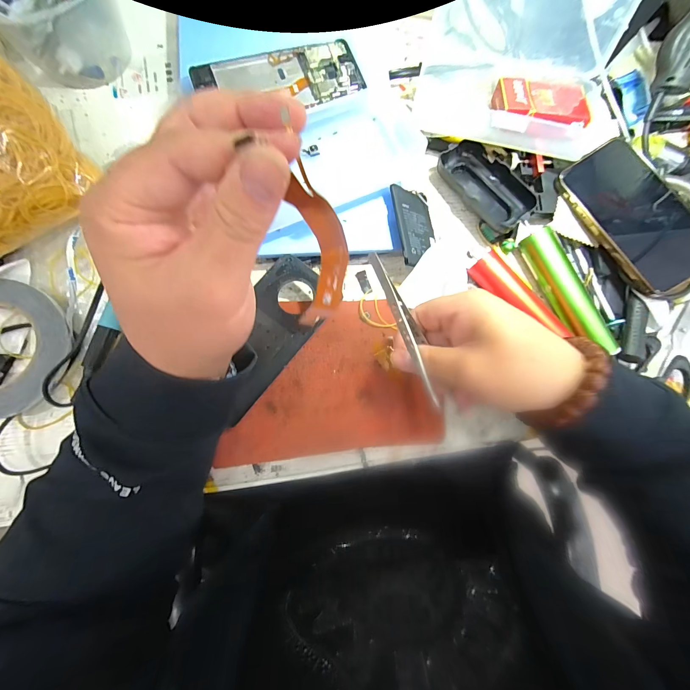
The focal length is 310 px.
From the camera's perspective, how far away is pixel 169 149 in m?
0.12

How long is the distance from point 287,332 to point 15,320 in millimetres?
261

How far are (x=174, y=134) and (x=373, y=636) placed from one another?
298mm

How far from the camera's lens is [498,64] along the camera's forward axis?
0.36m

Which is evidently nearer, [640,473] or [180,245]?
[180,245]

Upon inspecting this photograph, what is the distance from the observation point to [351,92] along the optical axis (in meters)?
0.32

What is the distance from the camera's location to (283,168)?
11.5cm

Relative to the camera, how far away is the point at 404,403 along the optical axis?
11.31 inches

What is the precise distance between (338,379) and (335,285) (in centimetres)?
13.5

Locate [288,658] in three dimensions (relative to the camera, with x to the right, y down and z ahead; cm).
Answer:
(-3.3, 18.7, 18.6)

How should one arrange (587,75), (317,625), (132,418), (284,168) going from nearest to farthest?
1. (284,168)
2. (132,418)
3. (317,625)
4. (587,75)

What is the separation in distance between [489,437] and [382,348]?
0.15 metres

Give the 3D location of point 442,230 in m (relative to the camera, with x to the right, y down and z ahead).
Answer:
(0.110, -0.129, 0.353)

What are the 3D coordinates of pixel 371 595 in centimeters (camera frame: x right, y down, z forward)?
(2.0, 18.7, 23.5)

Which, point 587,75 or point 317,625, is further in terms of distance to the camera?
point 587,75

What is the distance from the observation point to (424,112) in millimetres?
349

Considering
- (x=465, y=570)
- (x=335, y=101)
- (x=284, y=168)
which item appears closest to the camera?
(x=284, y=168)

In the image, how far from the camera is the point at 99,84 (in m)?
0.34

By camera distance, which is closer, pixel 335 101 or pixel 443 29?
pixel 335 101

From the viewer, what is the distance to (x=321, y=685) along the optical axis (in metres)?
0.18

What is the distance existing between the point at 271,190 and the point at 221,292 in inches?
1.79

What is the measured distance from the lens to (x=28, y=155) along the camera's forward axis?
0.856ft

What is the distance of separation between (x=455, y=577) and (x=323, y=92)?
1.488 ft
